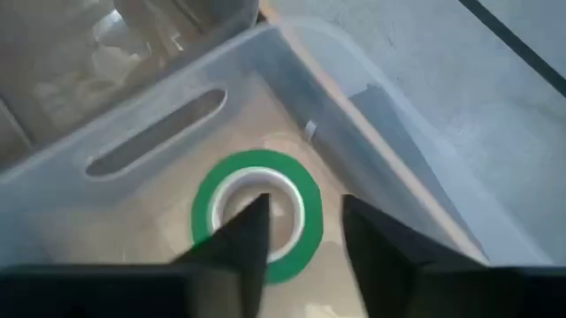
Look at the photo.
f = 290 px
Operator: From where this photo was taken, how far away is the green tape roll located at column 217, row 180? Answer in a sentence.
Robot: From the look of it, the green tape roll located at column 217, row 180 is 13.2 cm from the camera.
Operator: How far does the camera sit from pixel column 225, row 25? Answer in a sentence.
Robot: From the lens, pixel column 225, row 25 is about 18.6 cm away.
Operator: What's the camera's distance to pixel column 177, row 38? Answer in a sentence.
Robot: Measured from the camera, pixel column 177, row 38 is 18.8 cm away.
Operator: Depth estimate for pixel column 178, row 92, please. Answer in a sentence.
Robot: The range from the camera to pixel column 178, row 92 is 17.8 cm.
